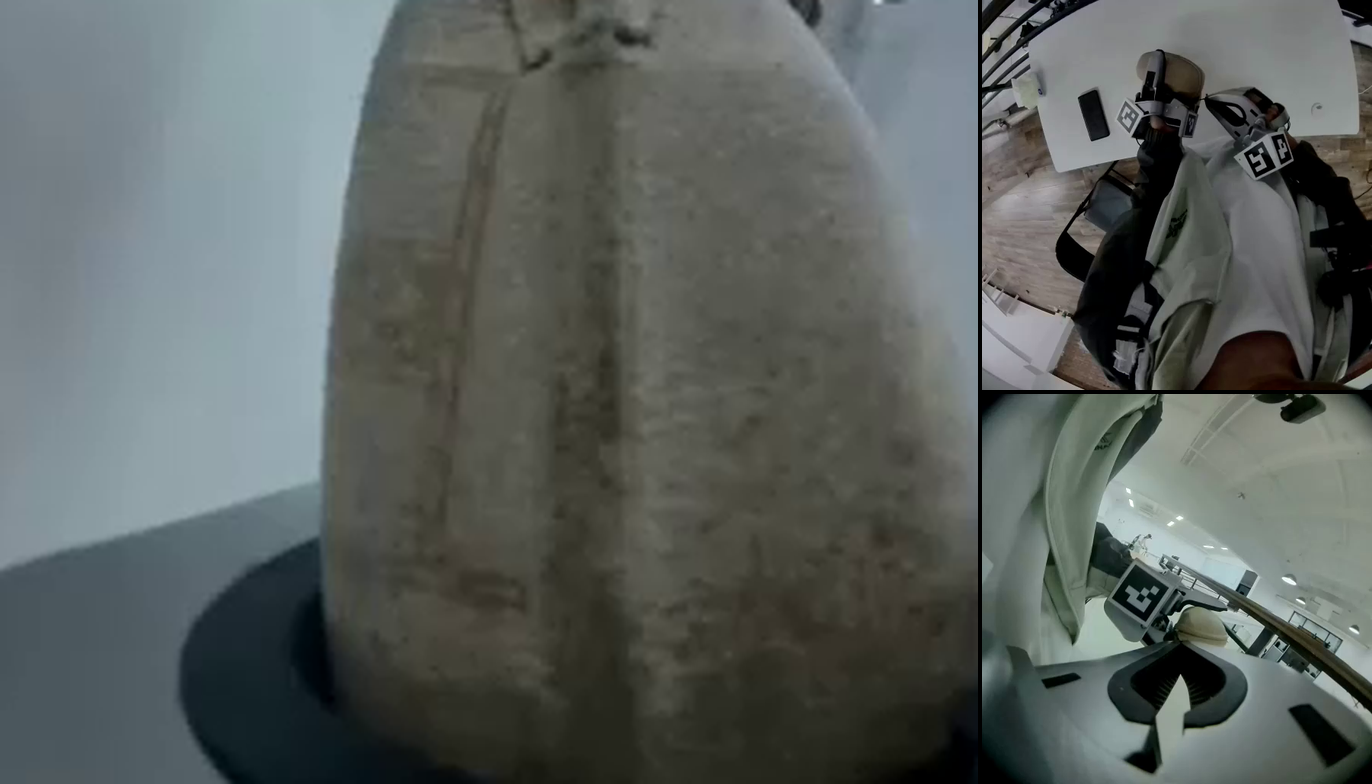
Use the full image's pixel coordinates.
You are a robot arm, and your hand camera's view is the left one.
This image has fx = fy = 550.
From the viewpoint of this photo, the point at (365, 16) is 26.5 centimetres away.
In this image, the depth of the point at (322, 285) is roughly 38.0 centimetres.
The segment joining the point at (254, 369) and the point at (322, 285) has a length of 7.1 centimetres.
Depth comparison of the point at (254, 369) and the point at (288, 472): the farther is the point at (288, 472).
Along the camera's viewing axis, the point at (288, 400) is 39.4 centimetres out.
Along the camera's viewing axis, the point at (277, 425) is 39.1 centimetres out.
